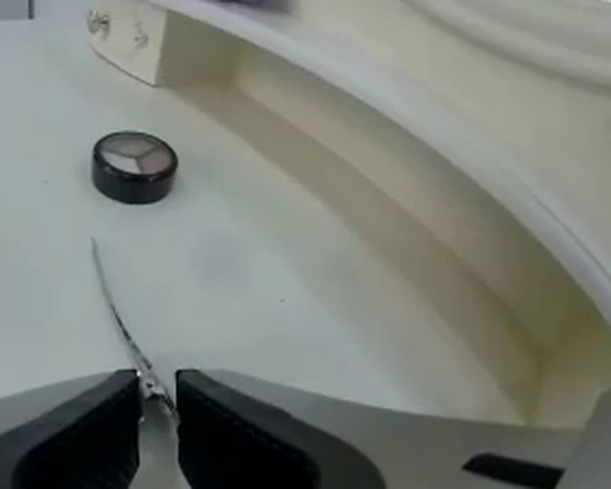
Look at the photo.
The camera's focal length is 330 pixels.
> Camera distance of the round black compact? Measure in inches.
Approximately 5.9 in.
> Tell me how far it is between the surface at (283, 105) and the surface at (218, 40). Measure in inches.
Approximately 3.6 in.
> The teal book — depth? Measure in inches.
Teal book not visible.
